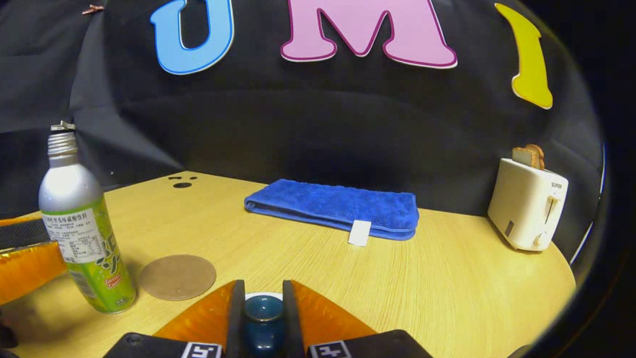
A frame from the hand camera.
Prompt: Measure the straight-line distance from the spot at pixel <393, 38> to the spot at pixel <351, 324>. (Unit: millimeters) Format: JSON
Response: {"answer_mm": 516}

Prompt: Which has more distance from the camera: the spot at pixel <375, 135> or the spot at pixel <104, 260>? Format: JSON
Response: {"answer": "spot at pixel <375, 135>"}

Prompt: How far is the spot at pixel <375, 135> away from the spot at pixel <154, 311> (millimeters)? Format: JSON
Response: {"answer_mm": 523}

Prompt: Please estimate how far the spot at pixel <104, 260> lies from the spot at pixel <148, 37>. (Unit: millimeters) Format: JSON
Response: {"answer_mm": 841}

Prompt: farther from camera: the spot at pixel <101, 150> or the spot at pixel <148, 37>? Format: JSON
Response: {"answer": "spot at pixel <101, 150>"}

